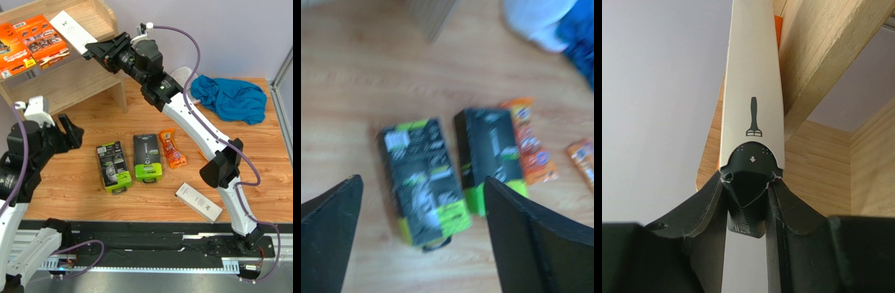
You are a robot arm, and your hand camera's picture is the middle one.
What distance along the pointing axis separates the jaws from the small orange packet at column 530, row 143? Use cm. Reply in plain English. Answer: Still 25.7 cm.
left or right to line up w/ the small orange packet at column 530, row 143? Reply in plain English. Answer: Right, no doubt.
